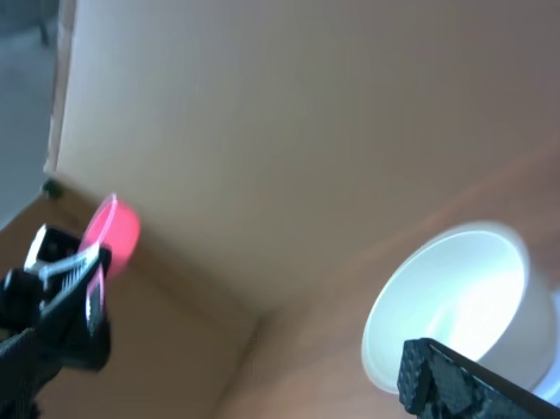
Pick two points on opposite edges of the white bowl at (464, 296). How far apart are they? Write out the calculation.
Physical size ≈ 15.6 cm
Edges: (372, 310), (553, 304)
Apparent size = √((553 − 372)² + (310 − 304)²) = 181 px
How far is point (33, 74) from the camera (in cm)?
272.6
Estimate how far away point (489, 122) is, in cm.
53.4
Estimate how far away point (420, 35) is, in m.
0.50
